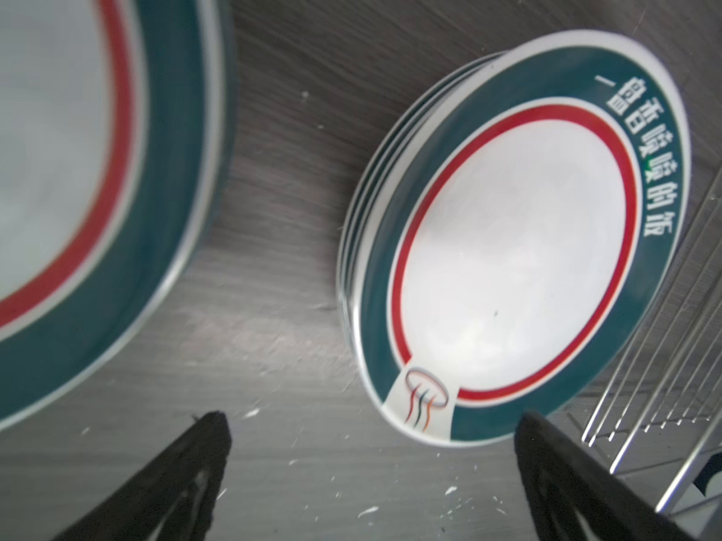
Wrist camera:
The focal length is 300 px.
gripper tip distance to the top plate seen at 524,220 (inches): 4.4
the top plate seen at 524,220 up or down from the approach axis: up
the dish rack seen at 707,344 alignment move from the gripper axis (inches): 14.9 right / 5.7 down
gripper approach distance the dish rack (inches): 7.6
